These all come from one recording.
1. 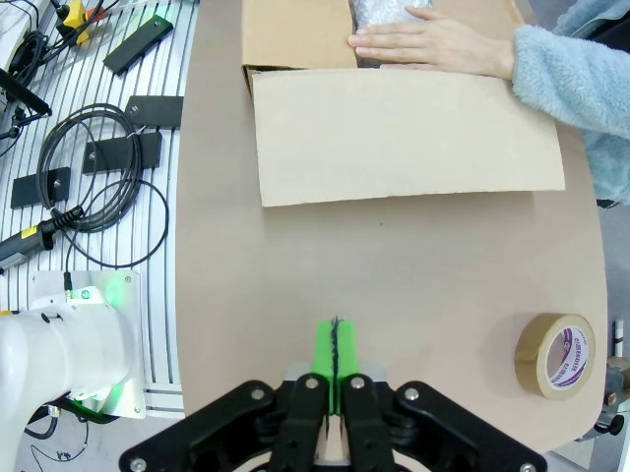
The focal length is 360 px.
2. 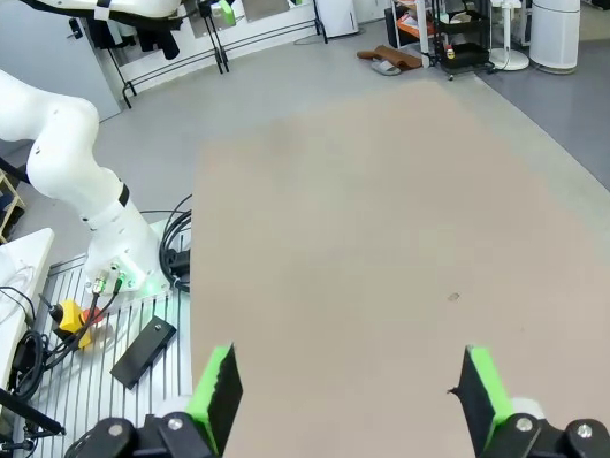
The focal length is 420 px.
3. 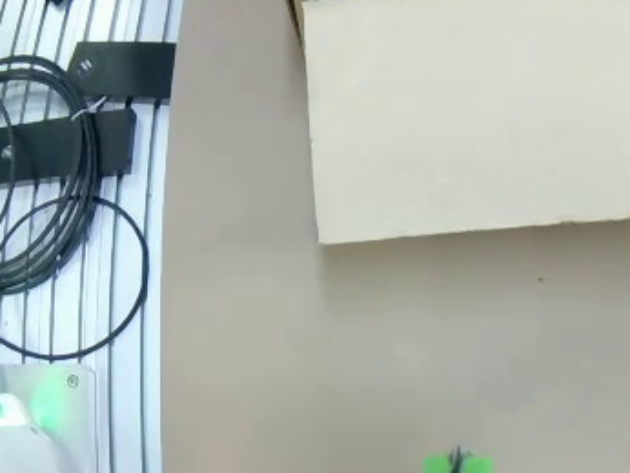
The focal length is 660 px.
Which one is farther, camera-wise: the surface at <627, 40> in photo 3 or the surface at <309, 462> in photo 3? Given the surface at <627, 40> in photo 3 and the surface at <309, 462> in photo 3, the farther one from the lens is the surface at <309, 462> in photo 3.
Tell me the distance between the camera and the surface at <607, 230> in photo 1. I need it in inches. The z-distance from the camera to the surface at <607, 230> in photo 1 is 54.0 in.
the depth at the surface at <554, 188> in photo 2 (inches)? Looking through the camera, the surface at <554, 188> in photo 2 is about 68.3 in away.
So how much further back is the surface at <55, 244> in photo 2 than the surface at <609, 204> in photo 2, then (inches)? Taking the surface at <609, 204> in photo 2 as the reference, the surface at <55, 244> in photo 2 is farther away by 30.7 in.
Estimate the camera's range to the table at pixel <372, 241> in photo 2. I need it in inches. The table at pixel <372, 241> in photo 2 has a depth from the camera of 23.5 in.
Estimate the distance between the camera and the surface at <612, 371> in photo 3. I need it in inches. The camera is separated from the surface at <612, 371> in photo 3 by 14.0 in.
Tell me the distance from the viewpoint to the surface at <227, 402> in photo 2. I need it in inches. The camera's distance to the surface at <227, 402> in photo 2 comes out to 4.8 in.
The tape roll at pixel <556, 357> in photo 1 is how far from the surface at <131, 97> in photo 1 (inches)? Taking depth into account, the surface at <131, 97> in photo 1 and the tape roll at pixel <556, 357> in photo 1 are 31.2 in apart.
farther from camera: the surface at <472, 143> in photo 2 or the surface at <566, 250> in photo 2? For the surface at <472, 143> in photo 2 versus the surface at <566, 250> in photo 2, the deeper object is the surface at <472, 143> in photo 2.
